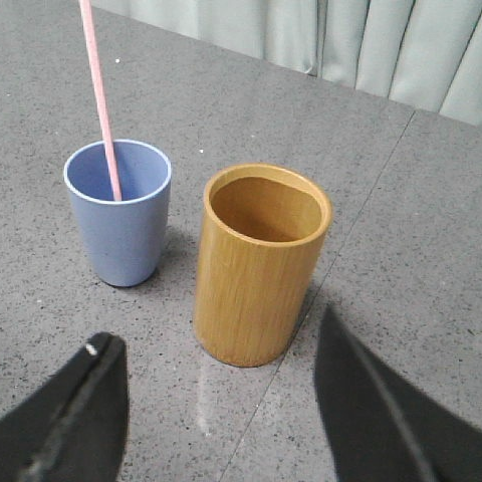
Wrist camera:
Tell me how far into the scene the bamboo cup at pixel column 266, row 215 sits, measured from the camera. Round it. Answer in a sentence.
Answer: From the viewpoint of this photo, the bamboo cup at pixel column 266, row 215 is 36 cm away.
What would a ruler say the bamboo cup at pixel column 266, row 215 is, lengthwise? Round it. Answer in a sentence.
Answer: The real-world length of the bamboo cup at pixel column 266, row 215 comes to approximately 15 cm.
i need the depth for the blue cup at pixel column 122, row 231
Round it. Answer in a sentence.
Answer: The blue cup at pixel column 122, row 231 appears at a camera distance of 36 cm.
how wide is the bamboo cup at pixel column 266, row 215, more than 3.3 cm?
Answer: yes
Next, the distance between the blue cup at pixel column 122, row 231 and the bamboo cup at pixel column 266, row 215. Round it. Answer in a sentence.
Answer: Between the blue cup at pixel column 122, row 231 and the bamboo cup at pixel column 266, row 215, the distance is 11 cm.
